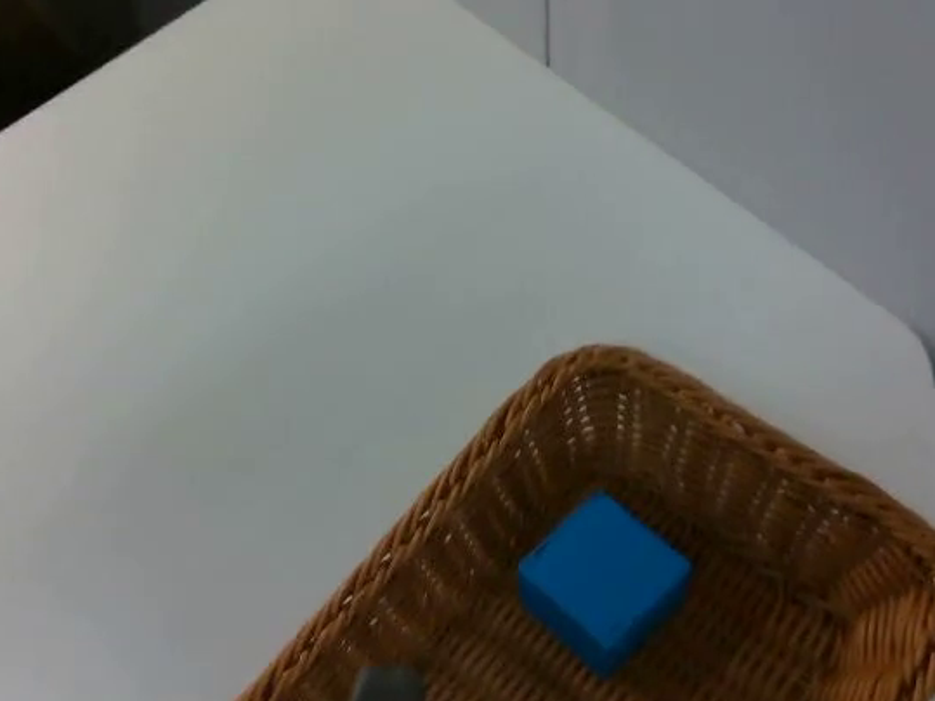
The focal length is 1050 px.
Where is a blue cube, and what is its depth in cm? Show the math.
Position in the image: (601, 582)
Edges: (553, 632), (649, 531)
Apparent size = sqrt((649 - 553)^2 + (632 - 531)^2) = 139 px
True size ≈ 6.1 cm
Depth = focal length * true size / apparent size = 1050 * 6.1 / 139 = 46.1 cm
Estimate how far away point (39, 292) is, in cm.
61.5
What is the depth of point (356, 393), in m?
0.552
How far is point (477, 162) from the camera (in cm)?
61.2
